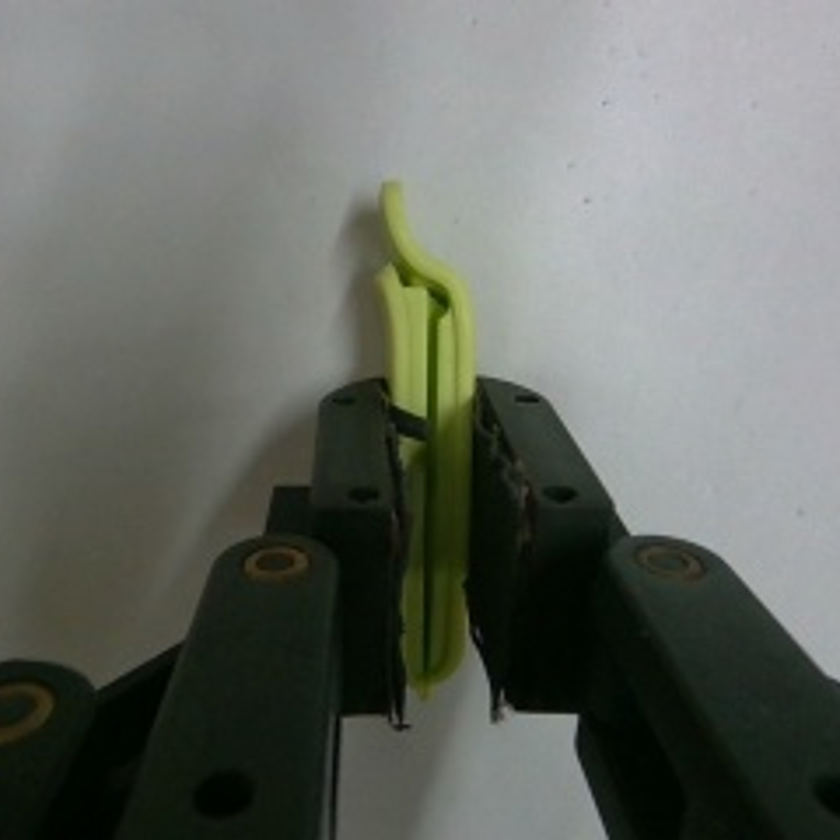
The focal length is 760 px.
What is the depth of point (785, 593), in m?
0.112
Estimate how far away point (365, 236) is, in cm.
10.9
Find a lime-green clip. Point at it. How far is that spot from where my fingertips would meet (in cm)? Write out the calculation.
Where the fingertips would meet: at (421, 470), depth ≈ 11.4 cm
Lime-green clip: at (425, 299), depth ≈ 8.8 cm
Forward = object depth - fingertip depth = 8.8 - 11.4 = -2.6 cm
Right of the fingertips ≈ -0.2 cm
Down from the fingertips ≈ -2.1 cm
Straight-line distance = √(forward² + right² + down²) = √((-2.6)² + (-0.2)² + (-2.1)²) = 3.3 cm
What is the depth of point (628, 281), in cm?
10.9
